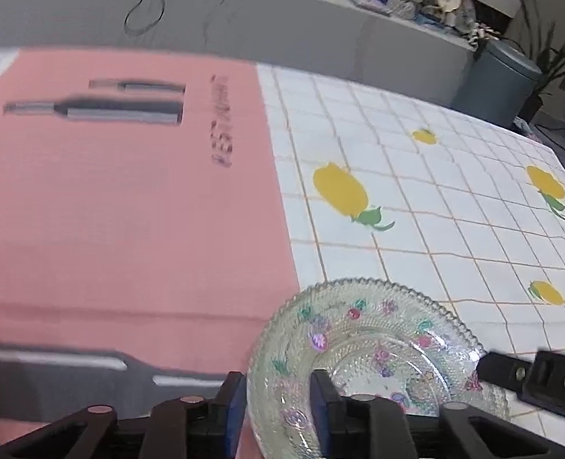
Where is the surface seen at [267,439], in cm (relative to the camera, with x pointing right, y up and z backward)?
(-0.7, -10.2, -18.9)

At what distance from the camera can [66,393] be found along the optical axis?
0.615ft

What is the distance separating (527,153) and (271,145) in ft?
1.455

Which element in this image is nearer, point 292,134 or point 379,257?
point 379,257

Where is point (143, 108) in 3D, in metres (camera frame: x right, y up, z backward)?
(-0.131, 0.118, -0.381)

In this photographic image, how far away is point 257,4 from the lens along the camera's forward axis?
1.315m

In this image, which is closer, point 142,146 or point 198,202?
point 198,202

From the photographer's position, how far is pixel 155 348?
0.722 feet

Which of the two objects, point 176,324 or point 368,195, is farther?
point 368,195

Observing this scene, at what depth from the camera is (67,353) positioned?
0.665 ft

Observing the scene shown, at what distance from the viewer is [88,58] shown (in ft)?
1.426

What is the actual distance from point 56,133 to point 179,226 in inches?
6.11

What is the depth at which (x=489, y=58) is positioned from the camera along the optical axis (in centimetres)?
138.7

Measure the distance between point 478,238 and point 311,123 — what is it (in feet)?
0.668

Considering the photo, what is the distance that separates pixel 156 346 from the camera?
0.222 metres

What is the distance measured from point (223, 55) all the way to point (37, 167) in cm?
127.7

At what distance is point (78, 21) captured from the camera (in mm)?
1215

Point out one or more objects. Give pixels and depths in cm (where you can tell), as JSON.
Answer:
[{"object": "clear glass plate", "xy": [369, 349]}, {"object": "pink mat", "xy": [108, 218], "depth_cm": 27.6}, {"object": "grey counter", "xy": [222, 15], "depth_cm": 132.3}]
